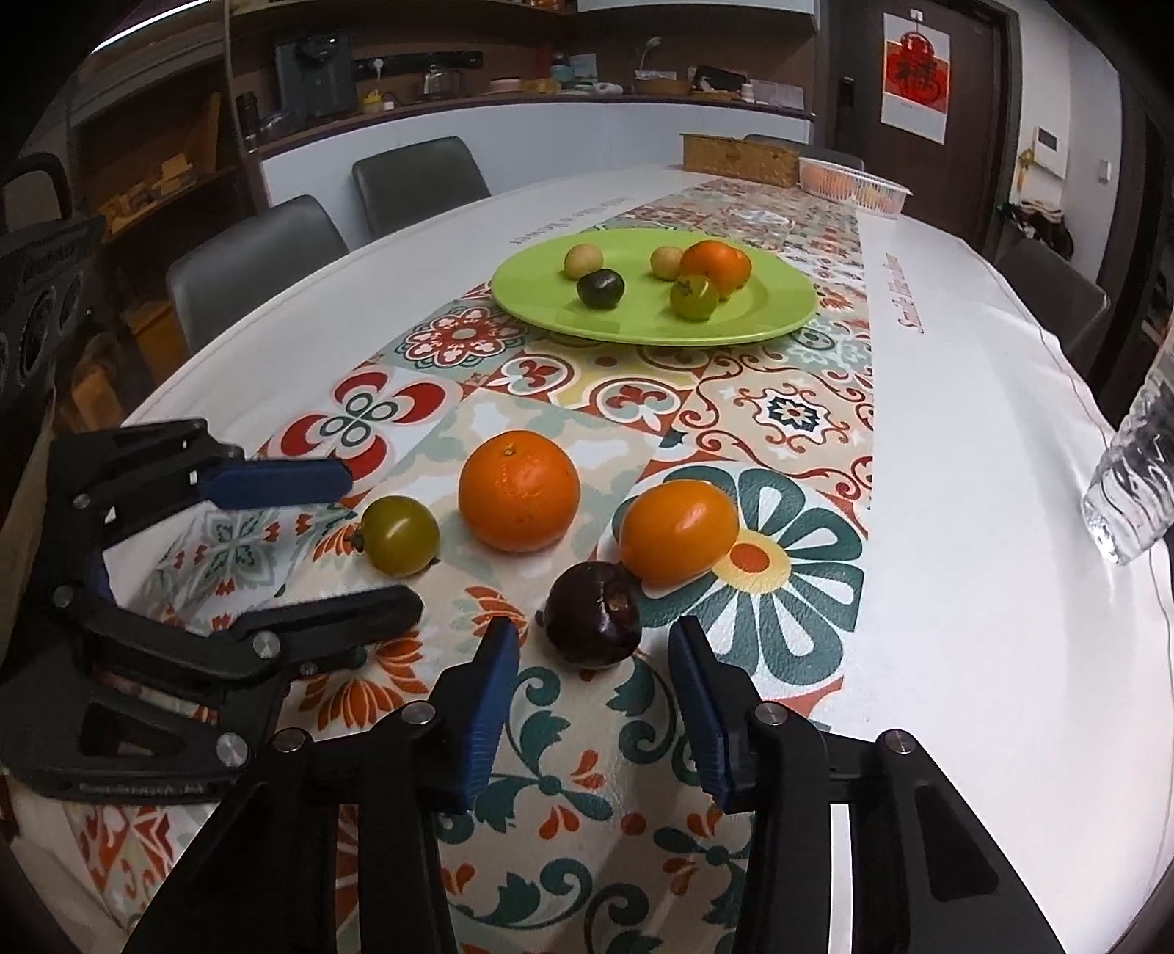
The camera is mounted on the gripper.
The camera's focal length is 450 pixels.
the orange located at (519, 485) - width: 3.8 cm.
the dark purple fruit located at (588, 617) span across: 2.5 cm.
